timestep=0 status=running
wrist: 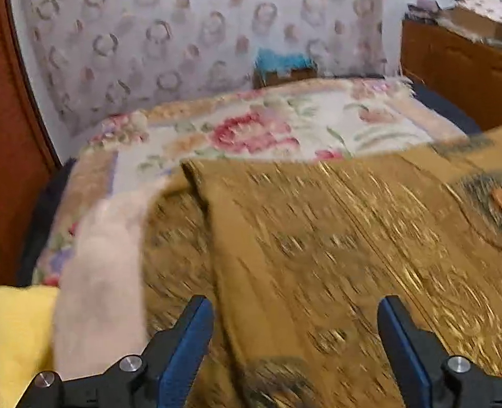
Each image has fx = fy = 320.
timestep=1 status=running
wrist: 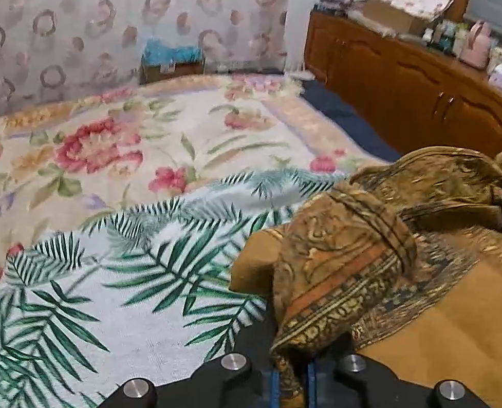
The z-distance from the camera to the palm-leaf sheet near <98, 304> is 17 centimeters.
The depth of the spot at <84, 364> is 14 centimeters.
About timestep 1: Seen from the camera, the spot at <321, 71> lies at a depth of 176 centimeters.
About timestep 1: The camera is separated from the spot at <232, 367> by 8 centimeters.
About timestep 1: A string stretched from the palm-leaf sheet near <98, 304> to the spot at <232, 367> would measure 13 centimeters.
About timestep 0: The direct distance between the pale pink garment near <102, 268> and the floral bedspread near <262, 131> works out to 84 centimeters.
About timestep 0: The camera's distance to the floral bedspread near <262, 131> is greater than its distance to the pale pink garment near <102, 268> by 78 centimeters.
